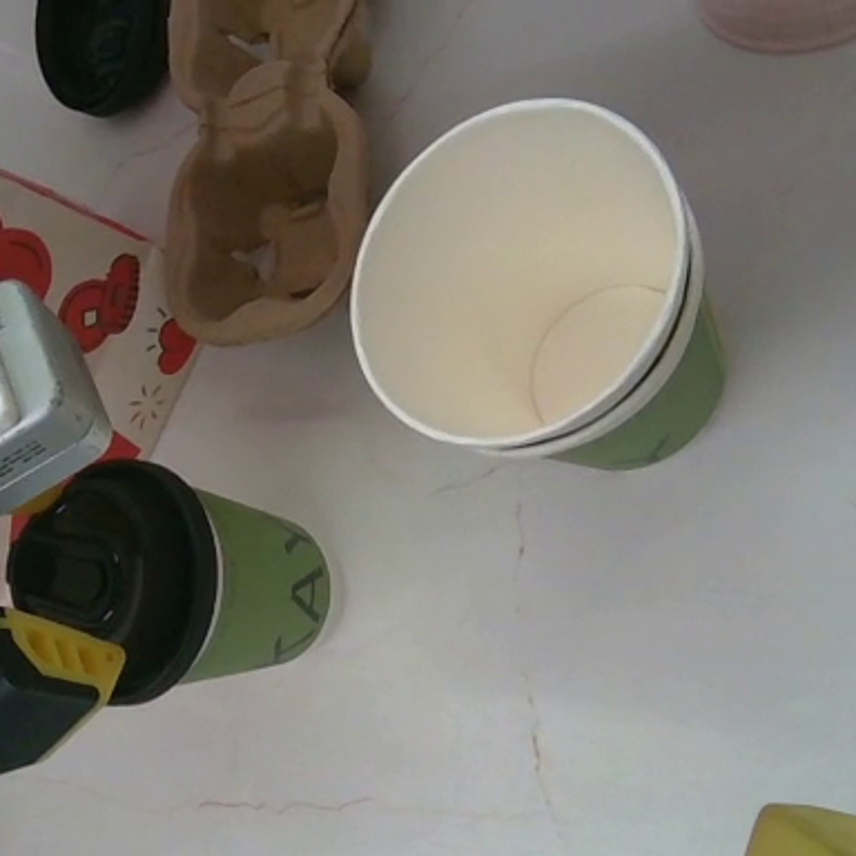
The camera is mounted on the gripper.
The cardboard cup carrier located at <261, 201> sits 0.38m from the gripper's fingertips.
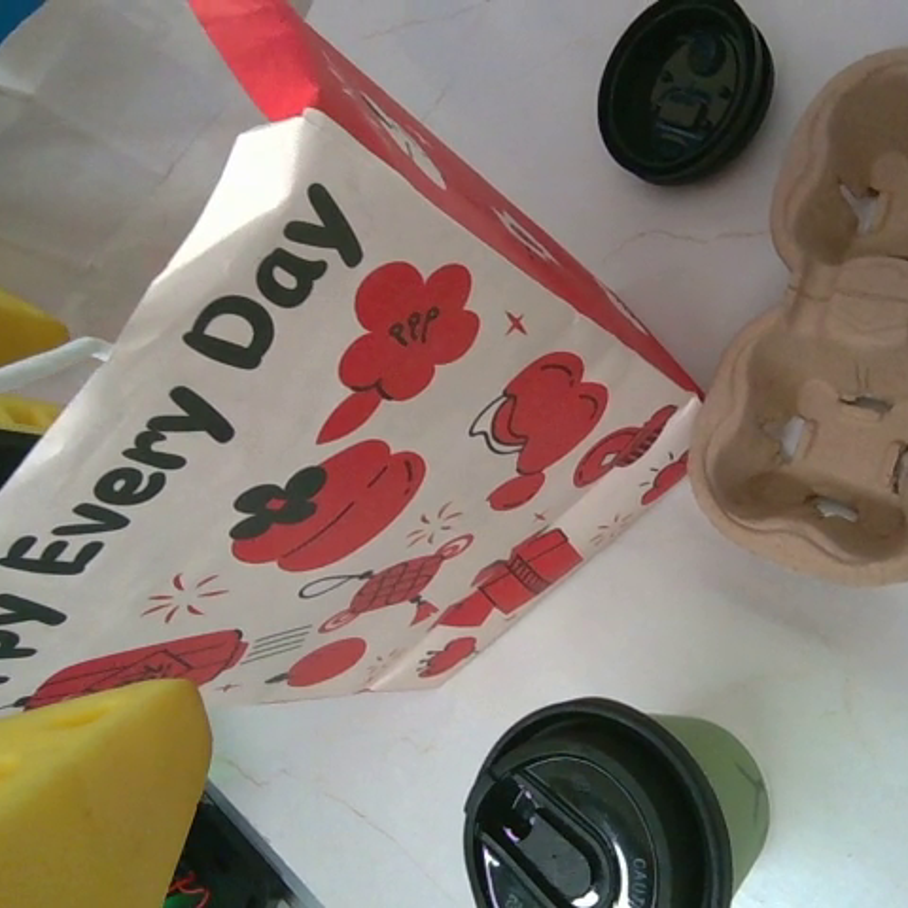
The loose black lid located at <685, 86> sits 0.37m from the gripper's fingertips.
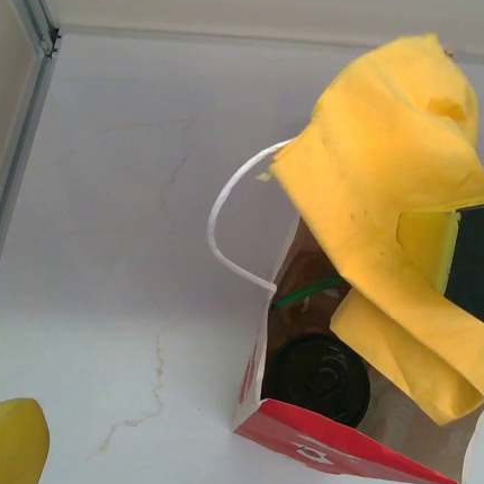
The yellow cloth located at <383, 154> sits 0.15m from the gripper's fingertips.
